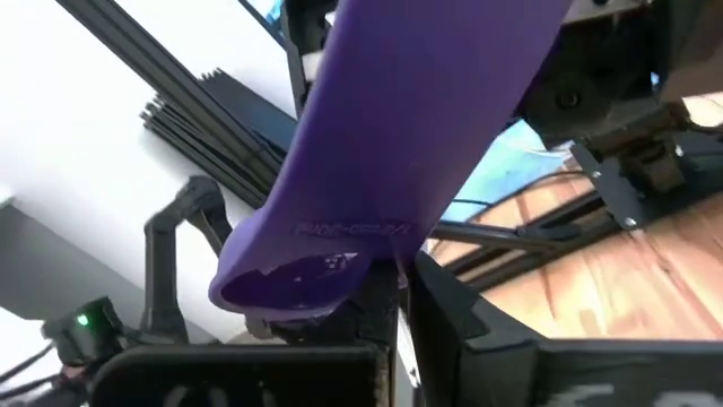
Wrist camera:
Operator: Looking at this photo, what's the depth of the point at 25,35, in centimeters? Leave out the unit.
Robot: 217
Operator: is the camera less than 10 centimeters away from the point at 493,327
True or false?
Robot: True
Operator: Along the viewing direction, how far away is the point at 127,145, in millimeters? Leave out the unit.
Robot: 2504
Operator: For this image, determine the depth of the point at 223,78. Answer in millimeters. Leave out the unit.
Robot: 2607
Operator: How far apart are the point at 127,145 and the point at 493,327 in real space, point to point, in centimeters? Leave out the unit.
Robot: 300
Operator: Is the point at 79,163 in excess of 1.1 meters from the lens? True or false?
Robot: True
